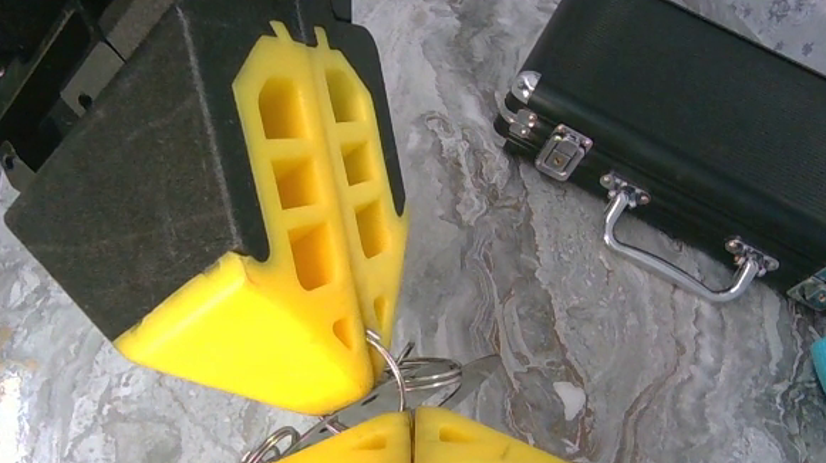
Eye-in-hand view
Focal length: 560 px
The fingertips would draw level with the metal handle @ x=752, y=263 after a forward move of 25 centimeters.
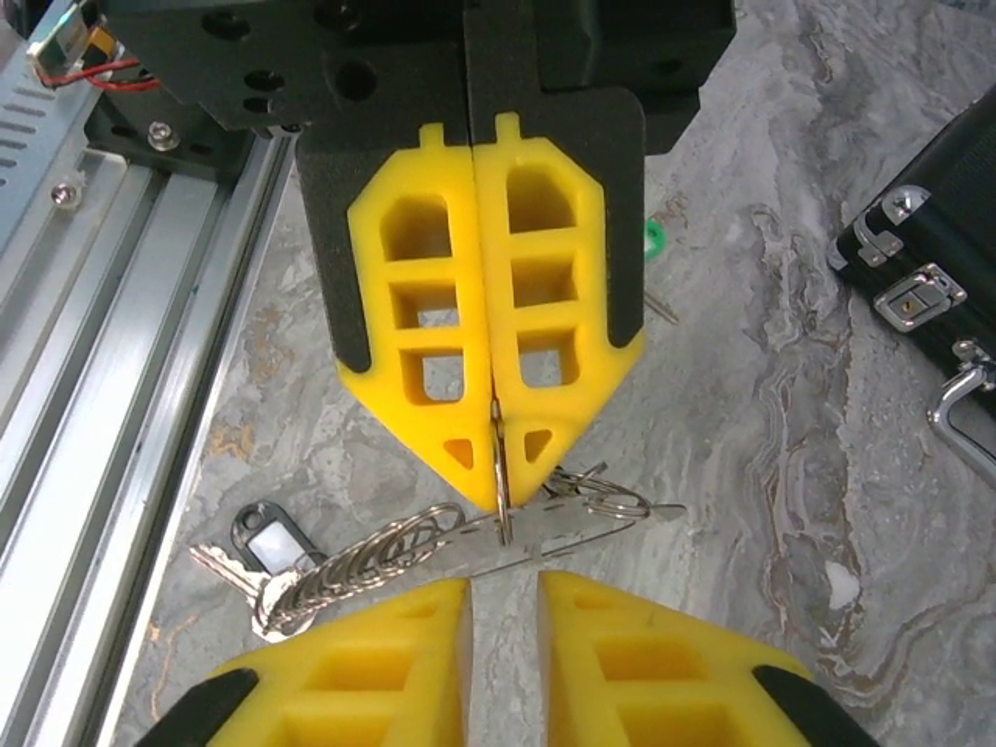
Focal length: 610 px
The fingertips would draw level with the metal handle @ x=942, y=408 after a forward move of 22 centimeters.
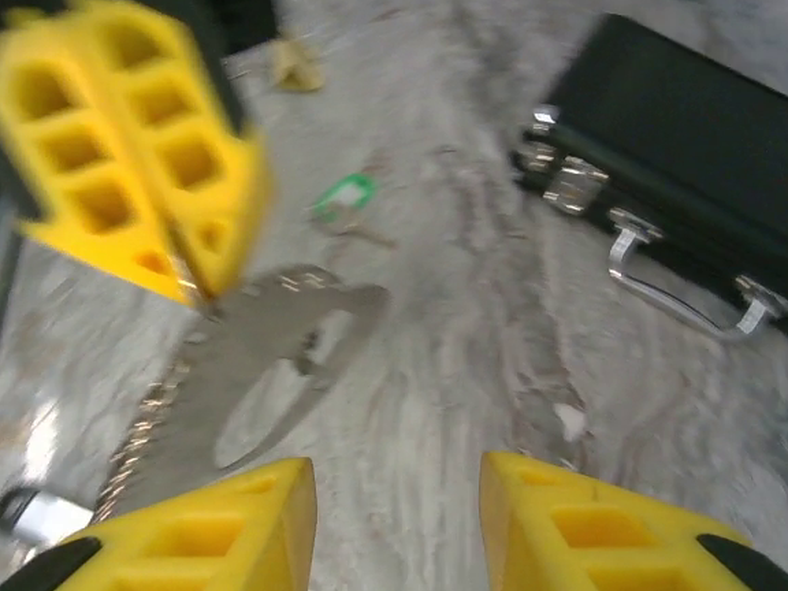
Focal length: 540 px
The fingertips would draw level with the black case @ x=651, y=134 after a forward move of 31 centimeters.
